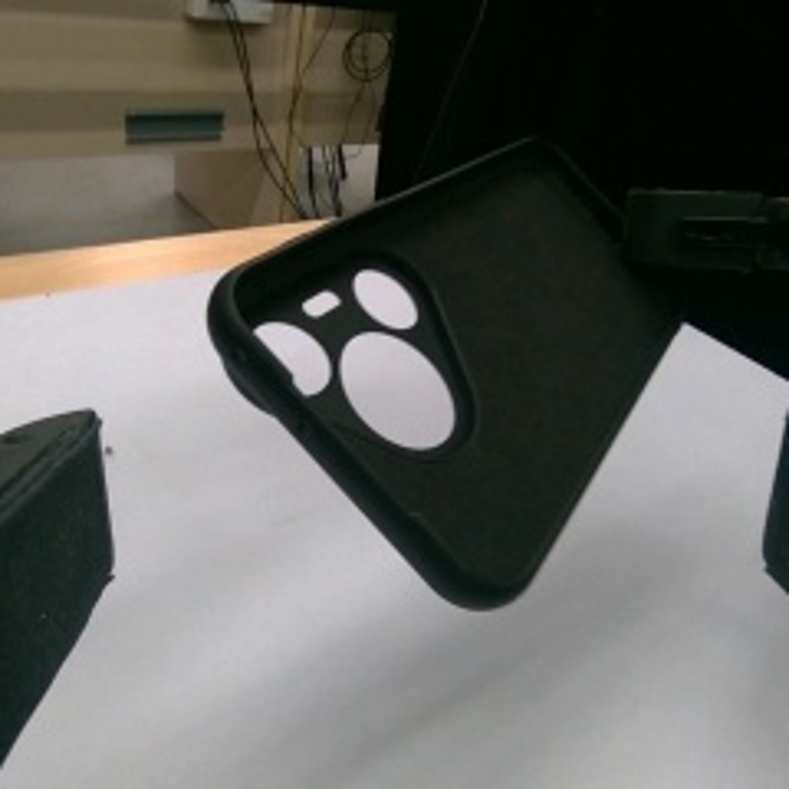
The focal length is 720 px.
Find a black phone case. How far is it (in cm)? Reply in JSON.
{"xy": [544, 333], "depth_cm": 19.2}
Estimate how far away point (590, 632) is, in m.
0.279
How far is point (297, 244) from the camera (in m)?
0.150
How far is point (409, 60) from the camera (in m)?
1.352
